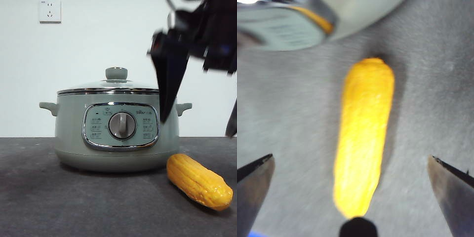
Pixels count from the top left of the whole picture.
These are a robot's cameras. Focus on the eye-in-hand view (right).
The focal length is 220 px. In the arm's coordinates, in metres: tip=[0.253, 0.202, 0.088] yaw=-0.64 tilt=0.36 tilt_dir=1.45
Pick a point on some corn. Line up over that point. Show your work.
Corn: pixel (363, 138)
Spot straight below the gripper: (364, 147)
Gap right in the image ≈ -0.001 m
Gap up in the image ≈ 0.008 m
Image right, in the arm's axes = (cos(yaw), sin(yaw)) = (cos(-0.64), sin(-0.64)) = (0.802, -0.597)
Image up, in the arm's axes = (-sin(yaw), cos(yaw)) = (0.597, 0.802)
Move = gap right × image right + gap up × image up = -0.001 × (0.802, -0.597) + 0.008 × (0.597, 0.802) = (0.004, 0.007) m
Target = tip + move = (0.253, 0.202) + (0.004, 0.007) = (0.257, 0.209) m
Distance to move = √(0.004² + 0.007²) = 0.008 m
Lined up already (within 0.02 m)? 0.008 < 0.02, so yes
